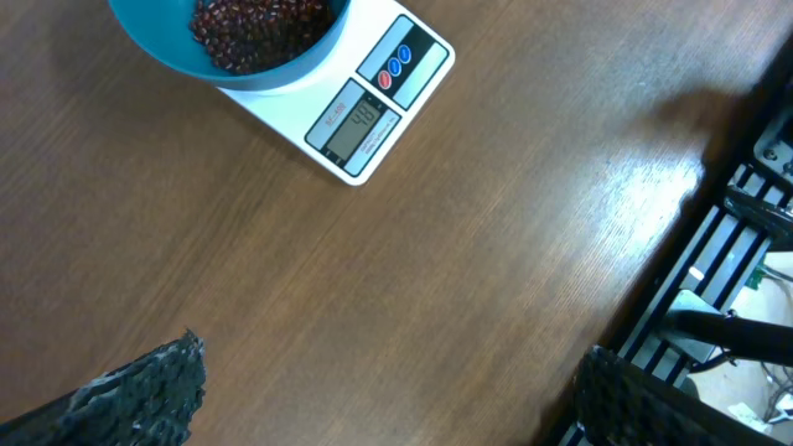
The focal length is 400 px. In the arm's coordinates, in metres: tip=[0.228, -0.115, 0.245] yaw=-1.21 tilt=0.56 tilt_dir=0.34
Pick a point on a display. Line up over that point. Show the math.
Display: pixel (362, 119)
Where the gripper would land: (390, 292)
Offset right in the picture ≈ -0.027 m
Offset up in the picture ≈ 0.147 m
Picture right, in the arm's axes = (cos(yaw), sin(yaw)) = (cos(-1.21), sin(-1.21)) = (0.353, -0.936)
Picture up, in the arm's axes = (-sin(yaw), cos(yaw)) = (0.936, 0.353)
Move = offset right * picture right + offset up * picture up = -0.027 * (0.353, -0.936) + 0.147 * (0.936, 0.353) = (0.128, 0.077) m
New position = tip + move = (0.228, -0.115) + (0.128, 0.077) = (0.356, -0.038) m
Distance to move = sqrt(0.128^2 + 0.077^2) = 0.149 m
Lined up to begin with (within 0.02 m)? 0.149 >= 0.02, so no
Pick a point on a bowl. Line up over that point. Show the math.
Bowl: pixel (153, 19)
Where the gripper would land: (390, 292)
Offset right in the picture ≈ -0.174 m
Offset up in the picture ≈ 0.197 m
Picture right, in the arm's axes = (cos(yaw), sin(yaw)) = (cos(-1.21), sin(-1.21)) = (0.353, -0.936)
Picture up, in the arm's axes = (-sin(yaw), cos(yaw)) = (0.936, 0.353)
Move = offset right * picture right + offset up * picture up = -0.174 * (0.353, -0.936) + 0.197 * (0.936, 0.353) = (0.123, 0.232) m
New position = tip + move = (0.228, -0.115) + (0.123, 0.232) = (0.351, 0.117) m
Distance to move = sqrt(0.123^2 + 0.232^2) = 0.263 m
Lined up to begin with (within 0.02 m)? 0.263 >= 0.02, so no
